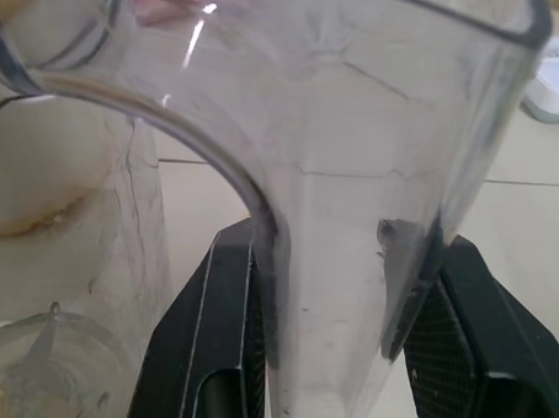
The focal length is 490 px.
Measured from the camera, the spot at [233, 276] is seven centimetres away.
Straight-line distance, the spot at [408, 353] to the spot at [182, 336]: four centimetres.
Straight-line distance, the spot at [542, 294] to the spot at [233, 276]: twenty-two centimetres.
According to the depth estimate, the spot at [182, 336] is six centimetres from the camera.
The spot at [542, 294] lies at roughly twenty-four centimetres from the camera.
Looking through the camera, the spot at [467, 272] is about seven centimetres away.
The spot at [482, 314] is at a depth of seven centimetres.
